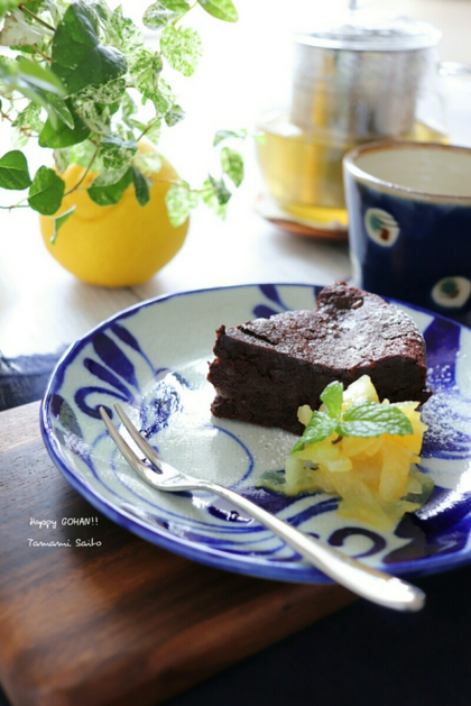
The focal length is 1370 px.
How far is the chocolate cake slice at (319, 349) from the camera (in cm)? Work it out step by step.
Opposite edges: (210, 382), (419, 330)
Actual size ≈ 9.3 cm
Size in the image = sqrt((419 - 210)^2 + (382 - 330)^2) = 215 px
Depth = focal length * actual size / size in the image = 1370 * 9.3 / 215 = 59.3 cm
